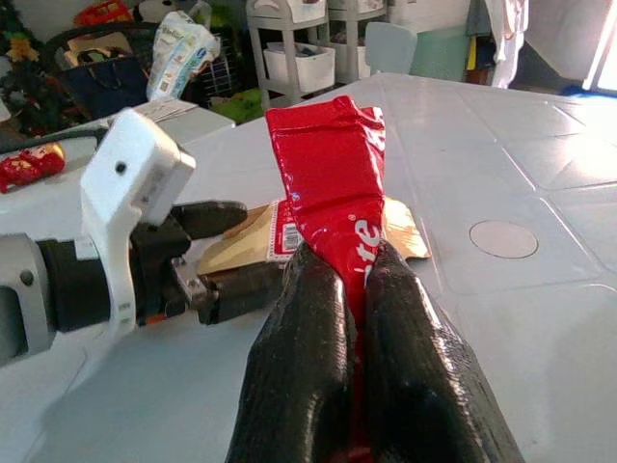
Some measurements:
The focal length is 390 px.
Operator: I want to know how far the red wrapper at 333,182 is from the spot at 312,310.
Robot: roughly 3.5 cm
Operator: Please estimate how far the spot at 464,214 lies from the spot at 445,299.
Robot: roughly 10.3 cm
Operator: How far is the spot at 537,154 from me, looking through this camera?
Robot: roughly 39.8 cm
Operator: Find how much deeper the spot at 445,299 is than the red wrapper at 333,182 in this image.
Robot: roughly 15.8 cm
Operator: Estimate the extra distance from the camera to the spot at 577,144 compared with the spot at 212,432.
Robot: roughly 22.6 cm
